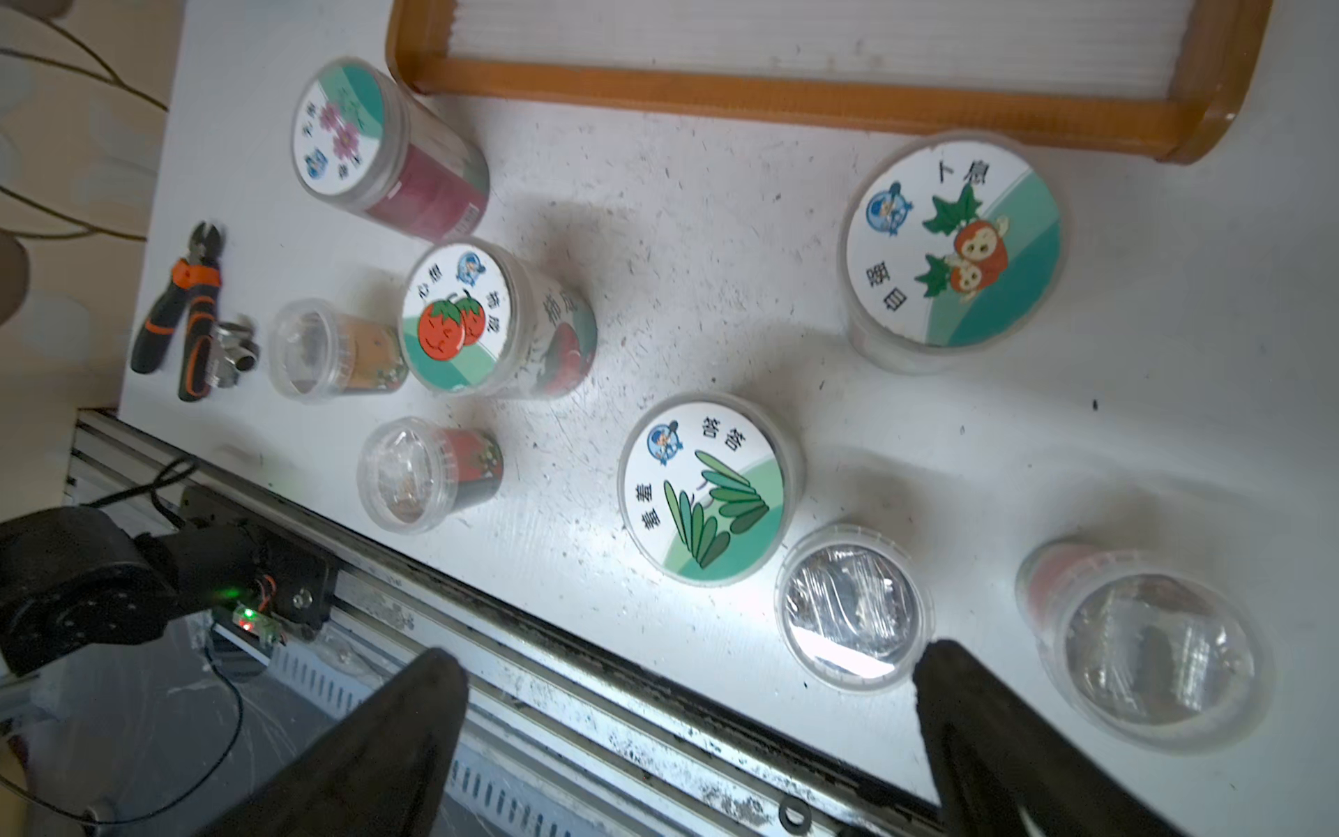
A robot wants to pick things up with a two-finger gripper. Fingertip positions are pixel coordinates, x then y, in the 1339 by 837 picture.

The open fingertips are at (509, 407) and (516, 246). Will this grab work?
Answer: Yes

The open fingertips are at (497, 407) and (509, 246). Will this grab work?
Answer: Yes

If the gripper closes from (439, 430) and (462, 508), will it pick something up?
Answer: No

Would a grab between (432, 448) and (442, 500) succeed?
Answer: No

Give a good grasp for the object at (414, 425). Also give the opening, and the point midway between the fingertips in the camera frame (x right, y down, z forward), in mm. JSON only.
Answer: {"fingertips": [[432, 403], [443, 543]], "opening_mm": 90, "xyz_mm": [-167, 41, 323]}

